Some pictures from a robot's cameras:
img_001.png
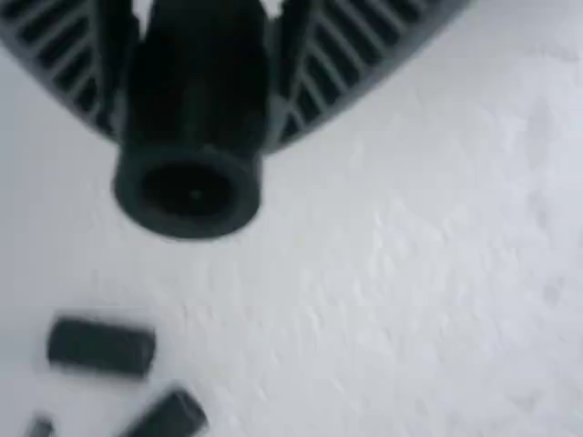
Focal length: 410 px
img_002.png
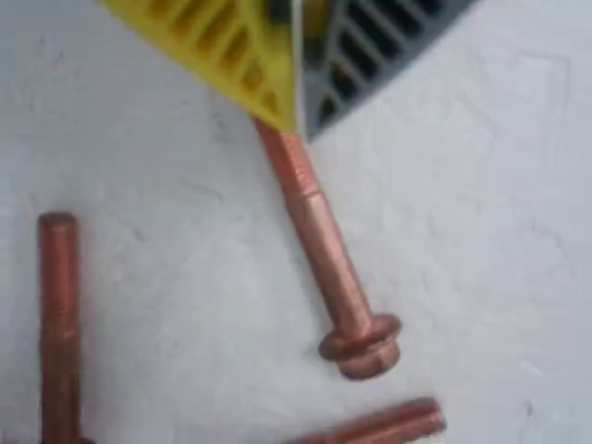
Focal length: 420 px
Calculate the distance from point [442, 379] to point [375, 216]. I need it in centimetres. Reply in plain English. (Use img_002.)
Around 6.5 cm.
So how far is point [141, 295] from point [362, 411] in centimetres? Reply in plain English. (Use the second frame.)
About 9.0 cm, straight-line.
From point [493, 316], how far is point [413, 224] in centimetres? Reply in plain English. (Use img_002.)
Looks like 4.5 cm.
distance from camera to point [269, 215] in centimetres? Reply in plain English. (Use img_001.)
Point [269, 215] sits about 30.2 cm away.
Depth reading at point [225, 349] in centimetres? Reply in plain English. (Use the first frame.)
Somewhere near 29.9 cm.
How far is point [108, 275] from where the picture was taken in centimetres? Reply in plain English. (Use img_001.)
The depth is 29.8 cm.
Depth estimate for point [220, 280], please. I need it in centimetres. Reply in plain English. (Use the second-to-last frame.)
Looks like 30.0 cm.
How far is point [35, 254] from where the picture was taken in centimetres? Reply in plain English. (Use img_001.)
29.8 cm.
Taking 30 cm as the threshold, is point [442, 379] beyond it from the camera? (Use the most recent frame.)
No
